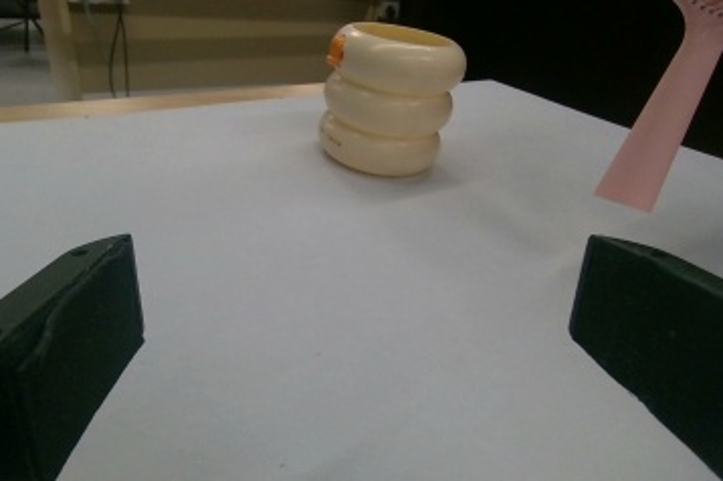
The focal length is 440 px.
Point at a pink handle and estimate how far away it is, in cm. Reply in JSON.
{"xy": [663, 112], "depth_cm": 24.1}
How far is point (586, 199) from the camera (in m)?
0.37
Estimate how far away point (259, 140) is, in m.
0.38
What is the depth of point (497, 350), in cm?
21.2
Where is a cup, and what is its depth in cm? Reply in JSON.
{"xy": [392, 98], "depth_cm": 31.6}
